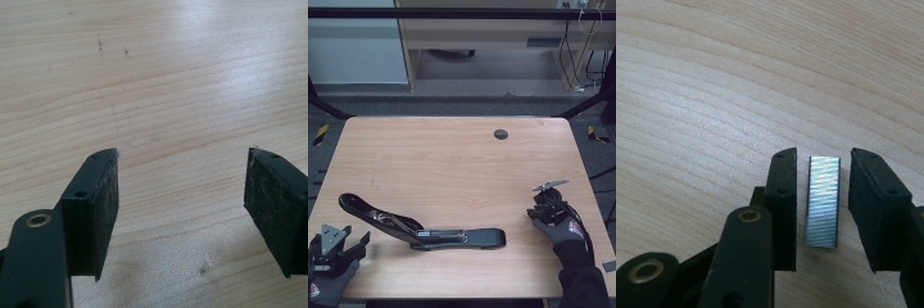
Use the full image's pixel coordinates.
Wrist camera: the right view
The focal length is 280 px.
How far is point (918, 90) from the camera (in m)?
0.132
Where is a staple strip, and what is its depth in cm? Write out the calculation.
Location: (823, 202)
Opposite edges: (820, 246), (825, 157)
Span in the image = √((825 - 820)² + (246 - 157)²) = 89 px
Actual span ≈ 3.4 cm
Depth = focal length · actual span / span in the image = 280 · 3.4 / 89 = 10.7 cm
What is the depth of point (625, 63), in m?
0.137
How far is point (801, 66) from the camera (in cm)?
13.6
